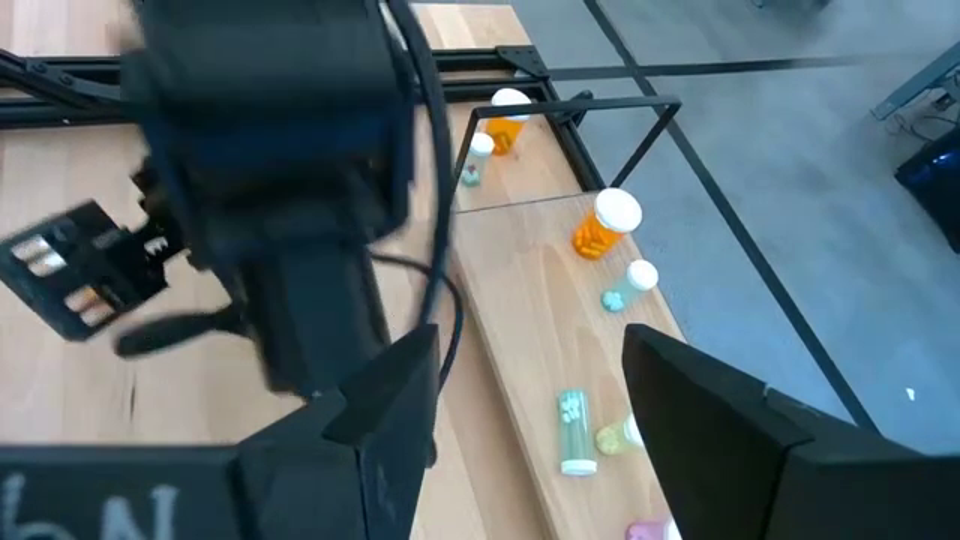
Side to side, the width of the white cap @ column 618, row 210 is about 4.6 cm.
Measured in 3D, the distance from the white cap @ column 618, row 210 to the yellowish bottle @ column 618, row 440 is 20.2 cm.
